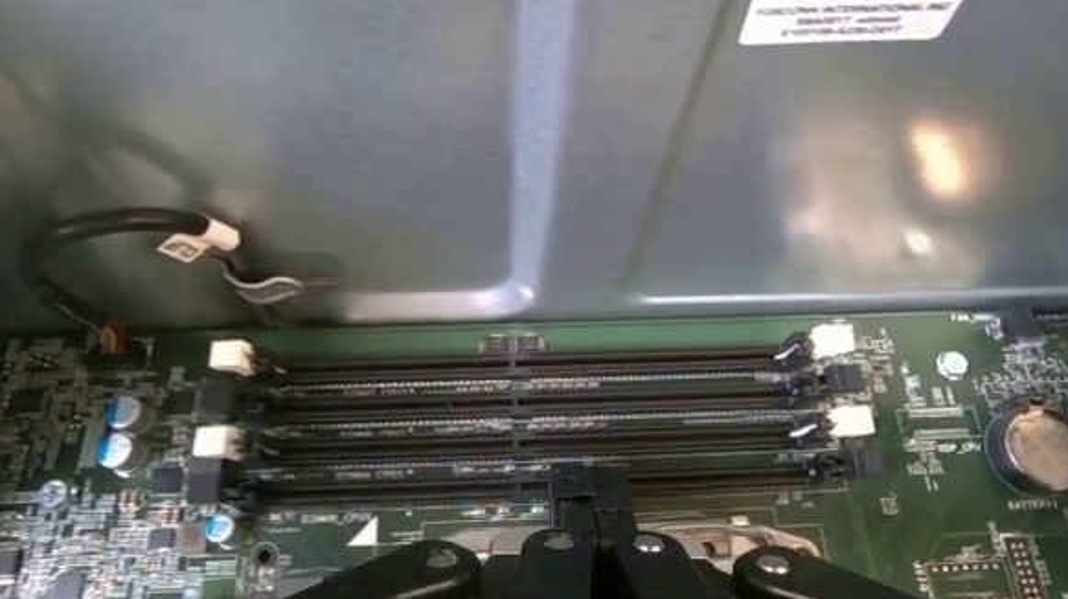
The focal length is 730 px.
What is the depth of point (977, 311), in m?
0.202
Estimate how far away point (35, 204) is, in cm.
13.7
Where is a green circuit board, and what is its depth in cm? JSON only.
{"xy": [50, 427], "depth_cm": 17.7}
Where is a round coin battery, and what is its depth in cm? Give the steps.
Position in the image: (1033, 445)
Opposite edges: (1035, 401), (1035, 493)
Size in the image = 493 − 401 = 92 px
True size ≈ 2.3 cm
Distance from the camera = focal length × true size / size in the image = 730 × 2.3 / 92 = 18.2 cm
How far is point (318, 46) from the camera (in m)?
0.107
